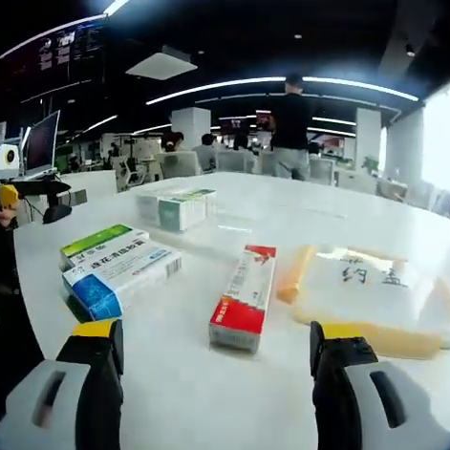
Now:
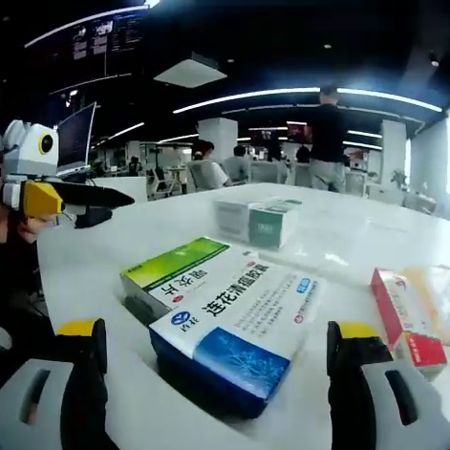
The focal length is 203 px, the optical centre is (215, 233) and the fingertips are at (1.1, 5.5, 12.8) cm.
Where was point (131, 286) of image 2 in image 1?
[64, 256]
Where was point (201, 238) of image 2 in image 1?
[118, 225]
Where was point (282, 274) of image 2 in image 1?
[149, 247]
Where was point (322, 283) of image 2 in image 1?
[175, 254]
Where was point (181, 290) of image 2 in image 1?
[85, 257]
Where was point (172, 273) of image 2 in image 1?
[86, 247]
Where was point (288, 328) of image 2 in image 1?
[126, 276]
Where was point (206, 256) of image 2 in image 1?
[113, 236]
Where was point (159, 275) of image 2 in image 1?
[78, 249]
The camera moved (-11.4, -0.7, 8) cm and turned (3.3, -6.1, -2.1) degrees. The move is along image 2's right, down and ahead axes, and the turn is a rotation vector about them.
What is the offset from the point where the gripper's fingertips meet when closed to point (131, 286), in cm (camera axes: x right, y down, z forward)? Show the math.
Same point in image 1: (64, 256)
Lens distortion: too large to triangulate
Estimated depth ≈ 16.4 cm
Right of the camera ≈ -7.5 cm
Down from the camera ≈ 4.7 cm
From the fingertips = (right, down, depth) − fingertips = (-7.5, 4.7, 16.4) − (1.1, 5.5, 12.8) = (-8.6, -0.8, 3.6) cm
Between the fingers? no
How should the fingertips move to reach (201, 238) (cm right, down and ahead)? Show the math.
Same point in image 1: (118, 225)
Lens distortion: too large to triangulate
Estimated depth ≈ 25.3 cm
Right of the camera = (x − centre x) × depth ÷ focal length = (201 − 215) × 25.3 ÷ 203 = -1.7 cm
Down from the camera = (y − centre y) × depth ÷ focal length = (238 − 233) × 25.3 ÷ 203 = 0.6 cm
From the fingertips = (right, down, depth) − fingertips = (-1.7, 0.6, 25.3) − (1.1, 5.5, 12.8) = (-2.8, -4.9, 12.5) cm
Between the fingers? no
